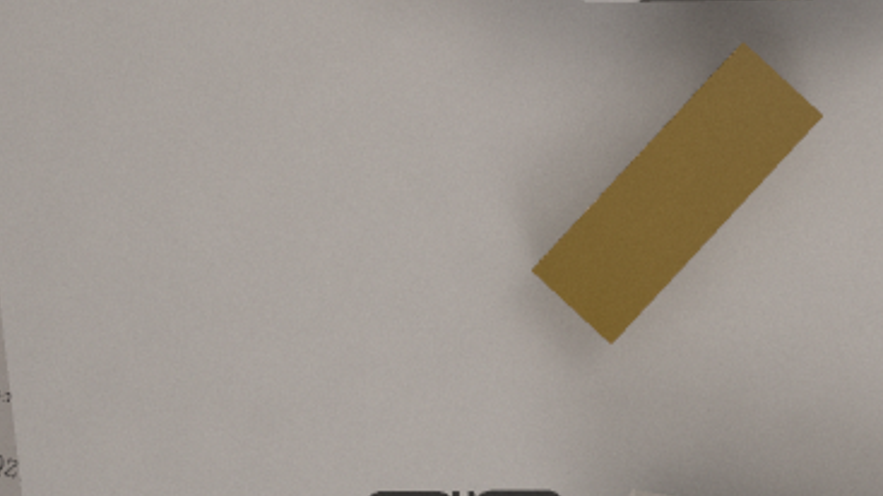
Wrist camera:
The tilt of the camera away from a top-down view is 7 degrees.
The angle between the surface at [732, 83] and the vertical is 89 degrees.
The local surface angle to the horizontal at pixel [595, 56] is 0 degrees.
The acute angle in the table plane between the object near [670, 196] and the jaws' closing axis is 47 degrees.
